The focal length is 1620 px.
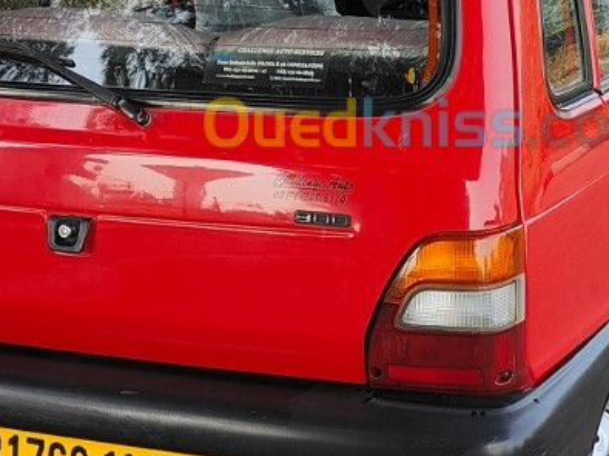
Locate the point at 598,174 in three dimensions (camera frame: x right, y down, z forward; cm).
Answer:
(51, -9, 277)

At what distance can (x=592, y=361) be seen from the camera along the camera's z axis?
2.75 m

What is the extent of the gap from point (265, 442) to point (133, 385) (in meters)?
0.26

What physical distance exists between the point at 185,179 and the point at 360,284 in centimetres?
33

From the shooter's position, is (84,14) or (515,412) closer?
(515,412)

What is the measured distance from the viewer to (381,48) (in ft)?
9.14

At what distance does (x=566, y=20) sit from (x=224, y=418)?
91cm

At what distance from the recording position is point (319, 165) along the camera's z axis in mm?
2525

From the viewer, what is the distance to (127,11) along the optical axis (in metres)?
3.03

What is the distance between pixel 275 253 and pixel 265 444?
0.30m

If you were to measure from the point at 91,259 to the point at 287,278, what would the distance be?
35 centimetres

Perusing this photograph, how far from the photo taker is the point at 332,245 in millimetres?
2519

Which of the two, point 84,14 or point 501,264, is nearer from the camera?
point 501,264

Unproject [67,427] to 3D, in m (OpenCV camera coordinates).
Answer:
(-0.38, 0.32, 2.70)

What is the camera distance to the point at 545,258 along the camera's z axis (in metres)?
2.57

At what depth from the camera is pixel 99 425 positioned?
2674mm

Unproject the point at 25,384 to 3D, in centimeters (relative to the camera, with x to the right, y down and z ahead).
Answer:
(-46, 26, 274)

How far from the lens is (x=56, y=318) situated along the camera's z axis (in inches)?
109

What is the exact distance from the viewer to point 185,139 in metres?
2.60

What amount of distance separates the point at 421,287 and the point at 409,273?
3cm
